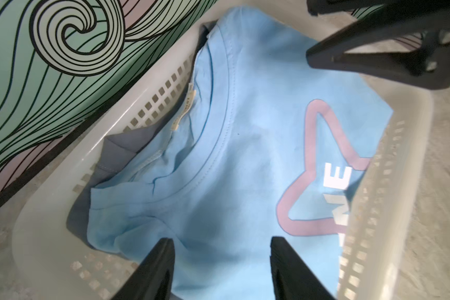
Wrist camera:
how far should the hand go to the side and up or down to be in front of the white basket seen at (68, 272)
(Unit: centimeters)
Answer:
Left 11.3 cm, then down 4.9 cm
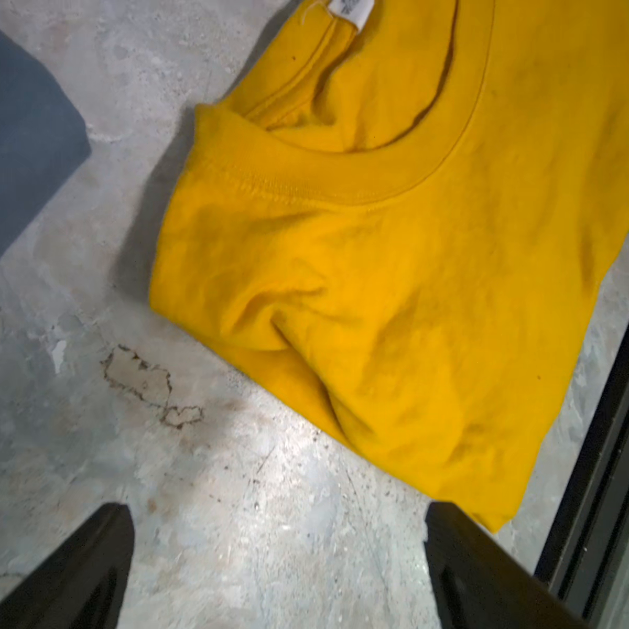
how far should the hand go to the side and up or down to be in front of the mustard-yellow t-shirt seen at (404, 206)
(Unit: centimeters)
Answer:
Right 5.6 cm, then up 5.8 cm
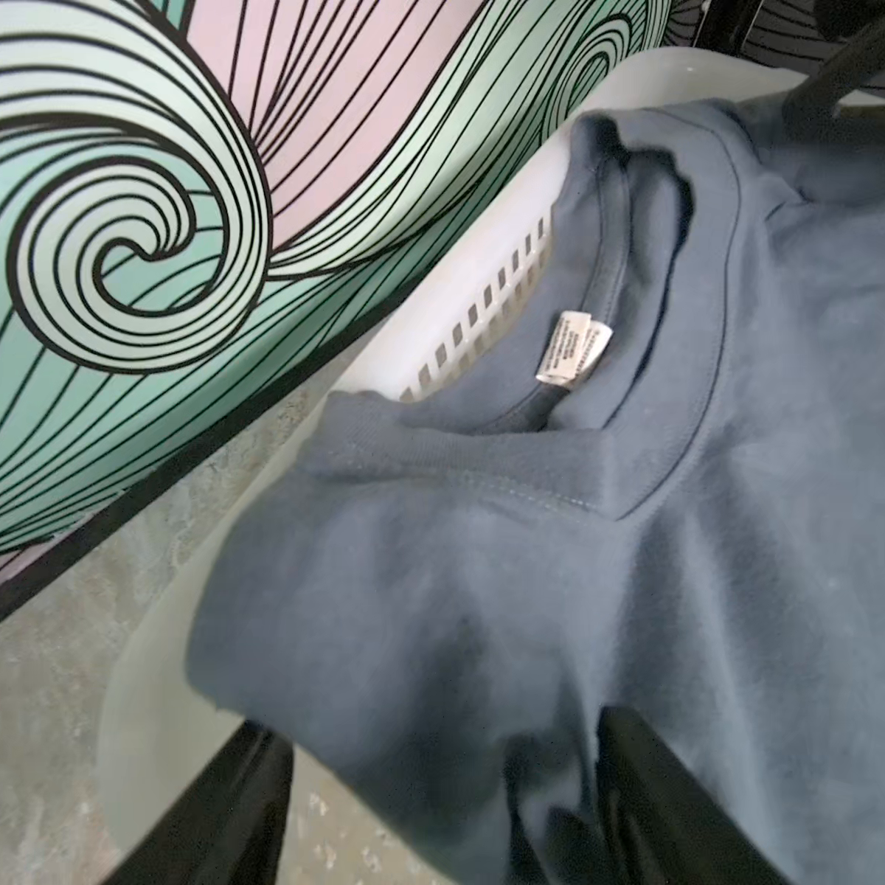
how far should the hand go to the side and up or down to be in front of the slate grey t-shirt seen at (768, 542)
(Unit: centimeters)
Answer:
Right 9.0 cm, then up 0.4 cm
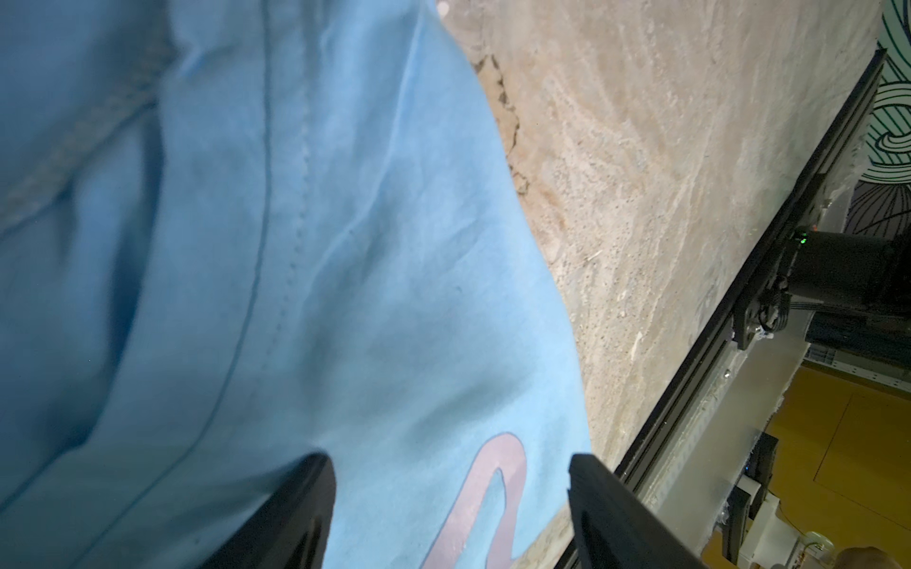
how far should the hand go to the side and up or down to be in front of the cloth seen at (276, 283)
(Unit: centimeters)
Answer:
Left 4.1 cm, then up 5.5 cm
